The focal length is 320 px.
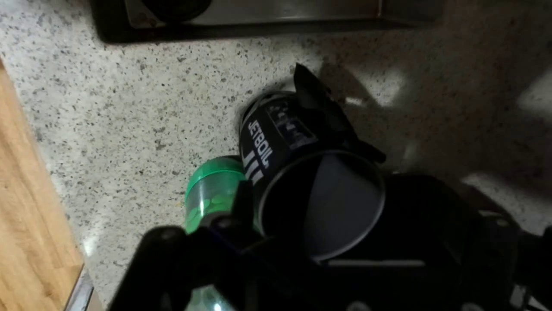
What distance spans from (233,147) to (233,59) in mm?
108

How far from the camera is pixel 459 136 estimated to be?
48.7cm

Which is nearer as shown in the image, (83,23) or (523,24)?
(83,23)

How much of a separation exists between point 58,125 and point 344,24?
15.00 inches

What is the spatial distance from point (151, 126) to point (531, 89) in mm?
500

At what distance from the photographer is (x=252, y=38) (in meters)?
0.347

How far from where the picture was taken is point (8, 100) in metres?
1.127

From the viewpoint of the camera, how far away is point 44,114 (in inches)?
13.08

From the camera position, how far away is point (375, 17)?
522 millimetres

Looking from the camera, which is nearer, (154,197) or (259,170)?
(259,170)

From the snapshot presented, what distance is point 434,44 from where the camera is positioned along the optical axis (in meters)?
0.405

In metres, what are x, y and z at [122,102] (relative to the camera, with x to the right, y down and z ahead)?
(-0.170, -0.059, 0.345)

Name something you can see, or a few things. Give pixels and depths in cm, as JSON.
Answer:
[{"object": "flask", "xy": [280, 130], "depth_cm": 26.6}]

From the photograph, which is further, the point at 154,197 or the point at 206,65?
the point at 154,197

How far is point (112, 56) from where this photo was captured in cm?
32.3

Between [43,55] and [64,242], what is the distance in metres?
1.456

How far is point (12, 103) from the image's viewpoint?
113.2 centimetres

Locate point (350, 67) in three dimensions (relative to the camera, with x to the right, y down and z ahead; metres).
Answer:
(0.089, -0.110, 0.390)
